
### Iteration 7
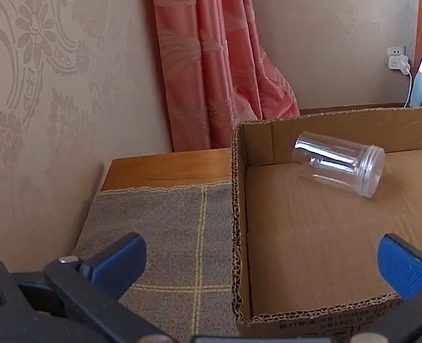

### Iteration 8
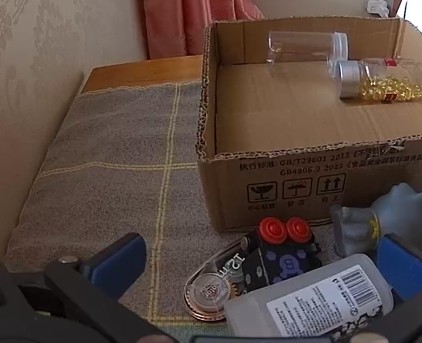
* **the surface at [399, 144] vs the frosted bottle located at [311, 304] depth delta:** 2 inches.
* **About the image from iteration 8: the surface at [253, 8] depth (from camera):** 47 inches.
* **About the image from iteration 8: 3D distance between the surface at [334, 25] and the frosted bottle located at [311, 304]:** 14 inches.
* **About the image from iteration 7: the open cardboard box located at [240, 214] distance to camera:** 11 inches.
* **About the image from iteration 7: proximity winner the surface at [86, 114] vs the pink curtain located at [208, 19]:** The surface at [86, 114].
